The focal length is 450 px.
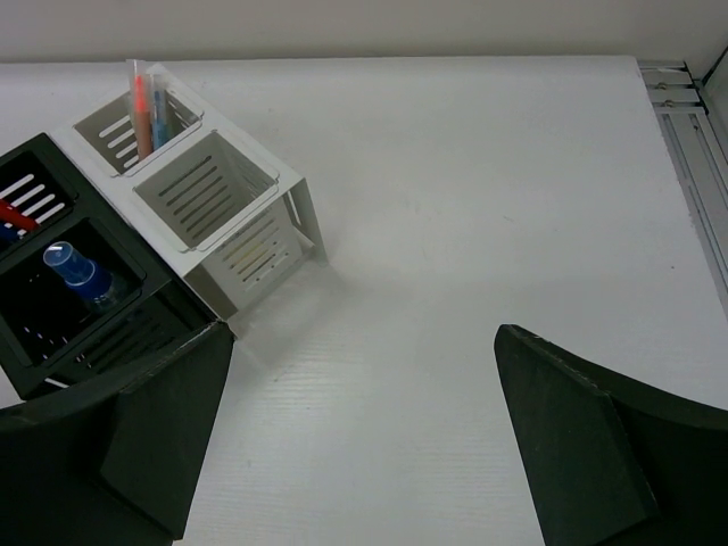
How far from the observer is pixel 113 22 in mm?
538

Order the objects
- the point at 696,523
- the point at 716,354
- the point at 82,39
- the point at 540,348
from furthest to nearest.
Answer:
the point at 82,39 > the point at 716,354 > the point at 540,348 > the point at 696,523

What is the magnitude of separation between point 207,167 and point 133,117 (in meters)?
0.074

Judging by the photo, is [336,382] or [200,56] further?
[200,56]

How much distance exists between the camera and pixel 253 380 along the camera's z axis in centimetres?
37.9

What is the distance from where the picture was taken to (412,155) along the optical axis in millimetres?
482

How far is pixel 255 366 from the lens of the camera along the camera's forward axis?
0.384 metres

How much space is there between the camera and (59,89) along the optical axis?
1.849 ft

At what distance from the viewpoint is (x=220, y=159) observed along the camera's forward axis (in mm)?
358

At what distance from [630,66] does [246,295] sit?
514mm

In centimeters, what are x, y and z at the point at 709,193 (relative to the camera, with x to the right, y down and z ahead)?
(36.3, -8.0, 46.0)

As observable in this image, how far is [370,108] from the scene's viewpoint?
0.516 metres

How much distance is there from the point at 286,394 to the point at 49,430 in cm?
31.6

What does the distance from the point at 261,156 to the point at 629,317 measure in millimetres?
336

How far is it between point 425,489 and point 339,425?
81mm

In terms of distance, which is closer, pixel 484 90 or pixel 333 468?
pixel 333 468

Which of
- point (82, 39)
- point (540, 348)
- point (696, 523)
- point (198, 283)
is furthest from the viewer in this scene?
point (82, 39)

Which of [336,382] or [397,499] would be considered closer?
[397,499]

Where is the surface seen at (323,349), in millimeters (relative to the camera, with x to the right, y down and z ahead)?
(-32, 68, 388)

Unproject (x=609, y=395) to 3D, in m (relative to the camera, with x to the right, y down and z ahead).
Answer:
(0.047, 0.023, 0.083)

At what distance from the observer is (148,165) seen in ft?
1.064

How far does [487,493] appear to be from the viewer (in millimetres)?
330

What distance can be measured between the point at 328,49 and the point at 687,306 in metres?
0.481
